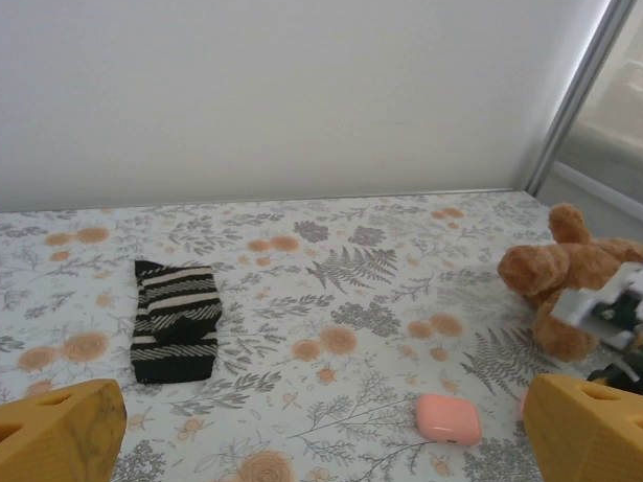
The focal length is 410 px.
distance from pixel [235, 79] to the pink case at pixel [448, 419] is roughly 55.1 cm
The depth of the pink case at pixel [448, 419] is 37.8 cm.
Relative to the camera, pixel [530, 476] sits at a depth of 36.6 cm.
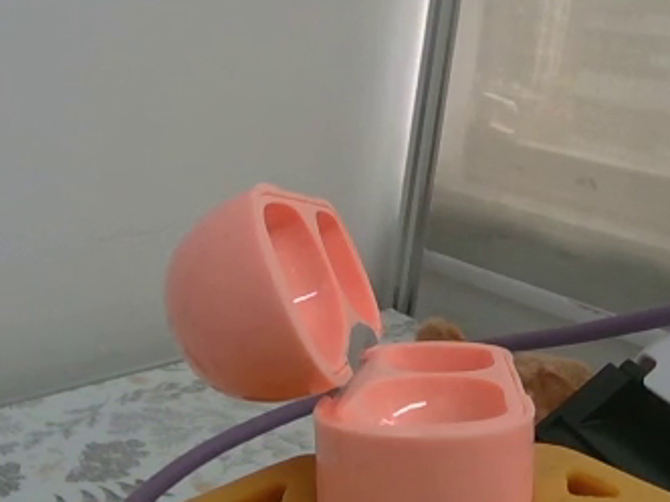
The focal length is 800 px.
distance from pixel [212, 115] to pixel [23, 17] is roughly 22.3 cm
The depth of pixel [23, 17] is 70.4 cm.
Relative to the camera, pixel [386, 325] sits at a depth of 102.0 cm.
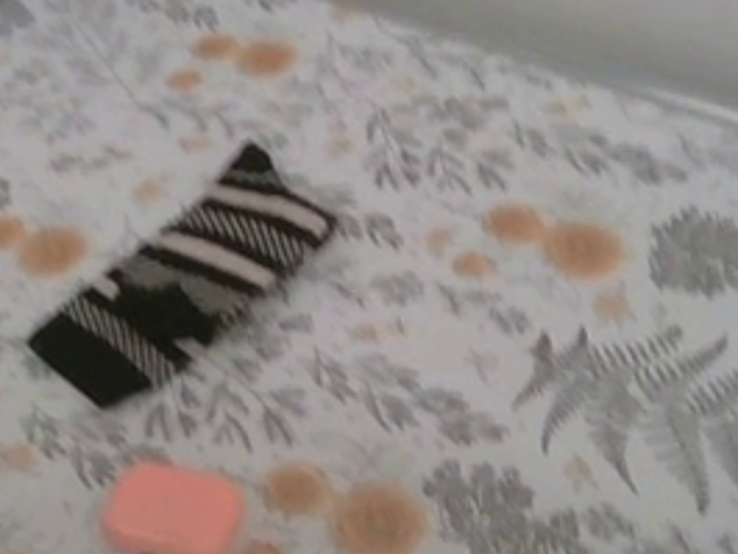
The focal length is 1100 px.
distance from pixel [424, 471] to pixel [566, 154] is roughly 23.0 cm
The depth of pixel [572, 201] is 61.3 cm.
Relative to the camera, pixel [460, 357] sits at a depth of 54.3 cm.
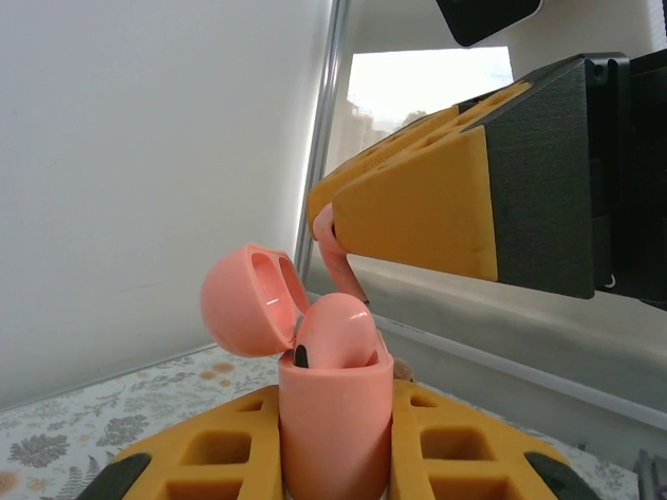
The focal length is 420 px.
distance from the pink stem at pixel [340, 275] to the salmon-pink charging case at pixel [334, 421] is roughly 5.4 cm
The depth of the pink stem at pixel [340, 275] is 11.7 cm.
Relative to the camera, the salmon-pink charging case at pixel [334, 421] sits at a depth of 6.7 cm.
